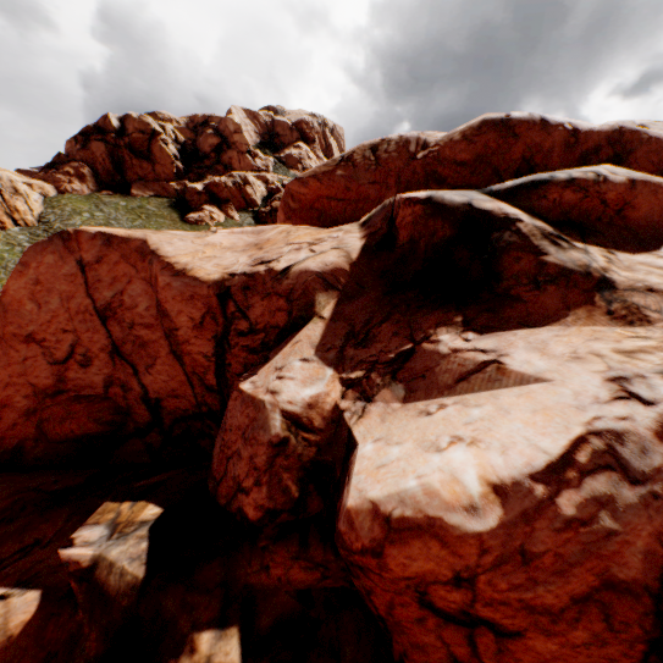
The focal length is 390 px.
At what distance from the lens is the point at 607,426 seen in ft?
23.3

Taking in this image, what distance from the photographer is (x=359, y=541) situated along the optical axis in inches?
283

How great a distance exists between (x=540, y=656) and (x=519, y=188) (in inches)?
596

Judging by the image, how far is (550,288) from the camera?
39.6 ft

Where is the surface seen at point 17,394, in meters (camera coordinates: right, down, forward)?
(-14.99, 3.06, 19.71)

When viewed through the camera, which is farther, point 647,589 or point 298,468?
point 298,468

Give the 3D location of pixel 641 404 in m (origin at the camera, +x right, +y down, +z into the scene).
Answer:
(6.20, 1.46, 7.40)

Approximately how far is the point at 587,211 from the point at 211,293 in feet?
50.6

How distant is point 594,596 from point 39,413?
22983 mm

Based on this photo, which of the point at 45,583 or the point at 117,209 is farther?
the point at 117,209

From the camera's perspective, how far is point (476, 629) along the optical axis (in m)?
6.77

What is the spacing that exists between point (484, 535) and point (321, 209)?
69.8 ft

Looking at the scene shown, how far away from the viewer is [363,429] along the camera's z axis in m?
10.6

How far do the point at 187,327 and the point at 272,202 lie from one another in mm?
54289

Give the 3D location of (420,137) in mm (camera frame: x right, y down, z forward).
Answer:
(5249, -11309, 22678)

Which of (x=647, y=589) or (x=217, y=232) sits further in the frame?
(x=217, y=232)

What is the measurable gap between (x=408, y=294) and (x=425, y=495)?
28.9 ft

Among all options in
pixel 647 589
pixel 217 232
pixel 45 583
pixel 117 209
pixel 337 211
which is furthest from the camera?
pixel 117 209

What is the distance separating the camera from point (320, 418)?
36.8 feet

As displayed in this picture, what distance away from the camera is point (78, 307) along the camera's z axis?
19.4 meters

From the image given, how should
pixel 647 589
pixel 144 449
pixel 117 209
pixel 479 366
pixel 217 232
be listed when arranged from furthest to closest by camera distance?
1. pixel 117 209
2. pixel 217 232
3. pixel 144 449
4. pixel 479 366
5. pixel 647 589

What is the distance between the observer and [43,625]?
11.7m

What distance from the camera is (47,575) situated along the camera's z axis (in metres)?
12.5
